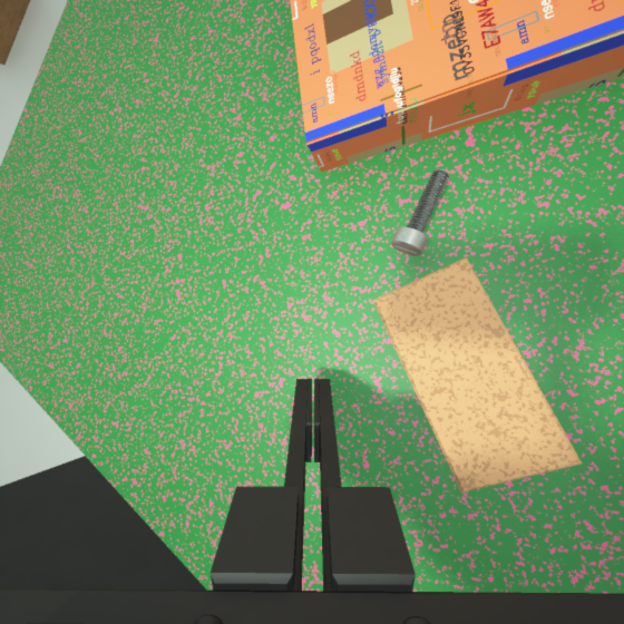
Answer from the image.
Find the distance between the bolt at (413, 235) and the camera. Answer in mm. -> Roughly 122 millimeters.
What's the distance from my viewpoint to the spot at (77, 434) in mm? -> 199 millimeters, roughly.
Which is the more distant of the box at (473, 380) and the spot at (411, 254)? -> It's the spot at (411, 254).
What's the camera's distance to the spot at (566, 169) in mm? -> Depth: 118 millimeters.
How far is the spot at (77, 434) away from the spot at (566, 169) in mm? -> My estimate is 327 millimeters.
Find the depth of the spot at (214, 457). Answer in mm. -> Its depth is about 161 millimeters.
